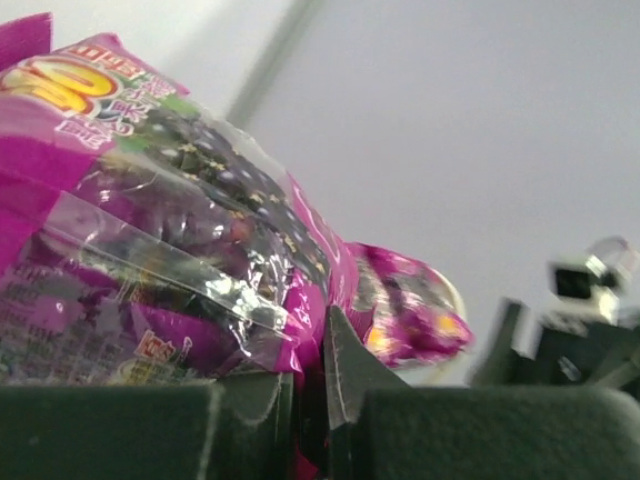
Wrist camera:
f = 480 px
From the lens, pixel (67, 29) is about 59.1cm away.
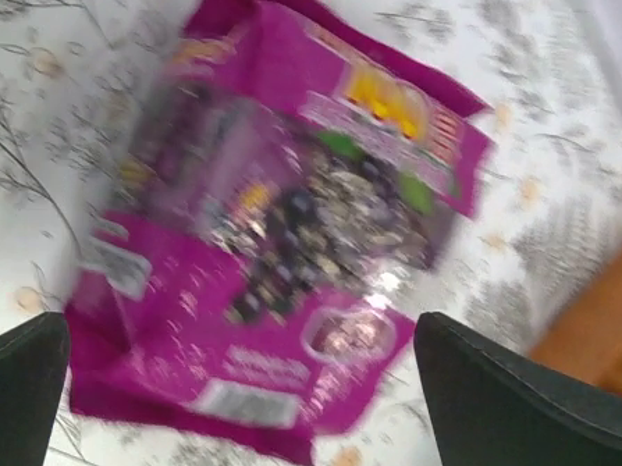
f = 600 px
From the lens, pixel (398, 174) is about 22.5cm away.
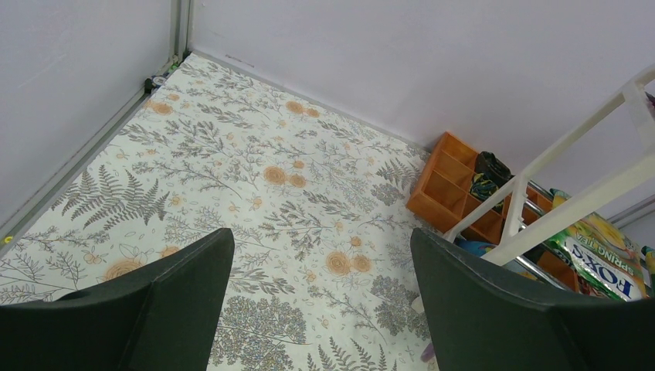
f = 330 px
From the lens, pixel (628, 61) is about 61.6cm away.
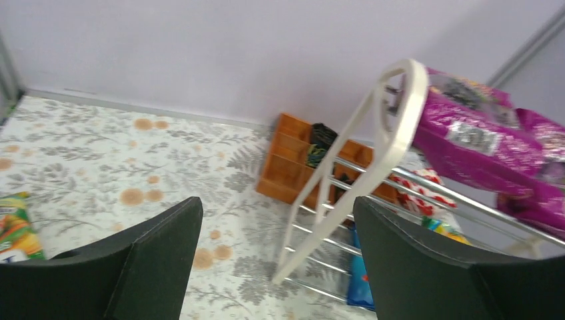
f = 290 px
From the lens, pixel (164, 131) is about 68.0cm away.
